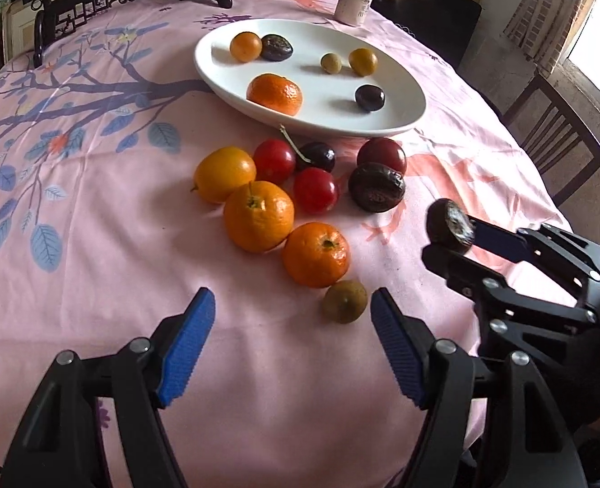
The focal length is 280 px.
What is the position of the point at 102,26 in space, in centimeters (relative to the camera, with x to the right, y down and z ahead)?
(-34.7, -37.0, 27.5)

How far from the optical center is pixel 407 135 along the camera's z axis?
26.4 centimetres

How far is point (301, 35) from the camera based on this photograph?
11.99 inches

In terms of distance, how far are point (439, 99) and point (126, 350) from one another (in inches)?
17.21

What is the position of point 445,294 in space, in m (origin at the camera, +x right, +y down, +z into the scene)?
(0.108, 0.040, 0.184)

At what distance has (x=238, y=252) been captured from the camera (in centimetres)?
16.7

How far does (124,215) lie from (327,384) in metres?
0.16

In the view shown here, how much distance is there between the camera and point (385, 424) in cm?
13.2

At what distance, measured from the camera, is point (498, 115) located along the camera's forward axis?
1096 millimetres

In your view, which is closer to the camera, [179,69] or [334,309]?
[334,309]

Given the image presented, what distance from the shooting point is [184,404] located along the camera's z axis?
0.386 ft

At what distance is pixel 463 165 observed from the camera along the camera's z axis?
26.3 centimetres

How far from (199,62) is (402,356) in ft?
0.86

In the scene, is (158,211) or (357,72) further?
(357,72)

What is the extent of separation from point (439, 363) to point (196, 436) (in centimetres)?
12.0

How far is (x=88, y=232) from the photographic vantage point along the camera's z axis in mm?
145

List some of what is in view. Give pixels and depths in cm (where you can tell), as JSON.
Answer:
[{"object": "white oval plate", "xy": [409, 122], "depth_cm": 23.1}, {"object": "wooden chair", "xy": [558, 144]}, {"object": "small brown-green fruit", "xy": [345, 301], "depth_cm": 14.5}]

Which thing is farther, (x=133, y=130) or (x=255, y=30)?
(x=255, y=30)
